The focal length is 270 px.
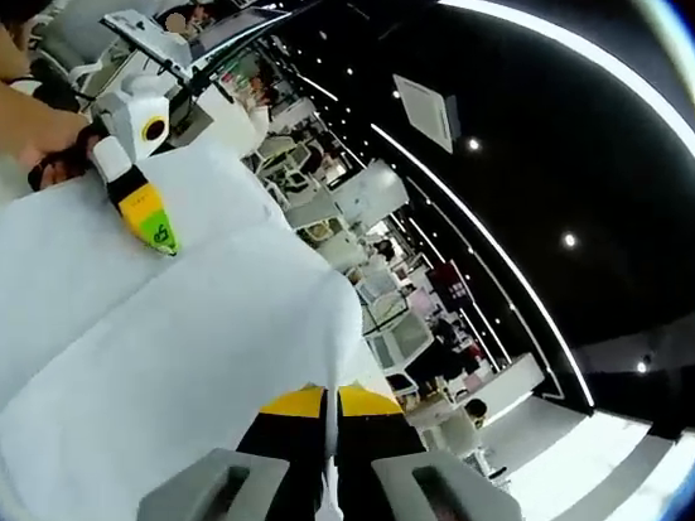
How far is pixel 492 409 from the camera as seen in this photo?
424.6cm

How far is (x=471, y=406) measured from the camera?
2040 mm

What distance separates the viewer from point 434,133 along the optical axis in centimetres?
307.0

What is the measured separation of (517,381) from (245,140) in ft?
19.811

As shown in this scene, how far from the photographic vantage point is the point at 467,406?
2.069 m

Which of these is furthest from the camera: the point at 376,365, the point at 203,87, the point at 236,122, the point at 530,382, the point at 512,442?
the point at 530,382

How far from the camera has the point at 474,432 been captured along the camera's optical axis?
174.7 centimetres

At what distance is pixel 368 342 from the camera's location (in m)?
2.370

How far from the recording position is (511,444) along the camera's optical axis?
136.76 inches

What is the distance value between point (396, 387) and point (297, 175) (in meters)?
3.359

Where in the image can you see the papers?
[154, 353]

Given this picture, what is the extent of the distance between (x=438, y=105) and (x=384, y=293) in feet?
8.602

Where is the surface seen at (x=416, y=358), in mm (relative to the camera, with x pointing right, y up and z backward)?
(561, -777, -1963)

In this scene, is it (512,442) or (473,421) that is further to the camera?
(512,442)

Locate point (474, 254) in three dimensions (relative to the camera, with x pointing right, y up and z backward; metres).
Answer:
(2.623, 0.143, -5.021)

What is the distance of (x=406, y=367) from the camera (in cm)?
197.3

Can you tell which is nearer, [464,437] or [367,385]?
[367,385]

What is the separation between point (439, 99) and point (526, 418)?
6.302 metres
